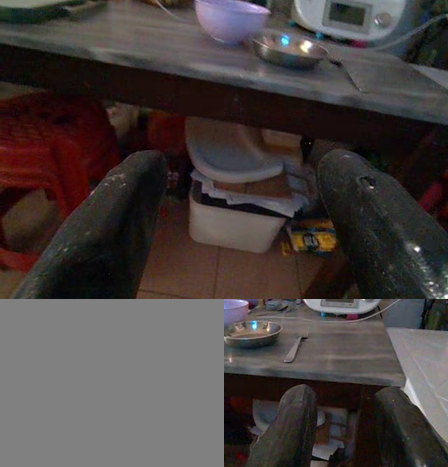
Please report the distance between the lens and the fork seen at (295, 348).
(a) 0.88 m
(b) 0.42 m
b
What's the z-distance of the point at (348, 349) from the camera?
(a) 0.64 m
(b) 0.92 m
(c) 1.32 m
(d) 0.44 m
d
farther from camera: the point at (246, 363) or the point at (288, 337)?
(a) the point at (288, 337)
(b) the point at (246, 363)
a
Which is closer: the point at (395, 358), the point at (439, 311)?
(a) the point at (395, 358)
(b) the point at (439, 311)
a
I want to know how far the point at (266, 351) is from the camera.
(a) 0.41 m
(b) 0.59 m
a
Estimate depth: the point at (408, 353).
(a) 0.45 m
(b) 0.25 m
a
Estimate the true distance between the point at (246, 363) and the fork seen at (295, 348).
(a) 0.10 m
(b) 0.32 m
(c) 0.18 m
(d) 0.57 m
a
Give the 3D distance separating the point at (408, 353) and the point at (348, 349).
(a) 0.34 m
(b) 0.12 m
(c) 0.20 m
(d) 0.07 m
b
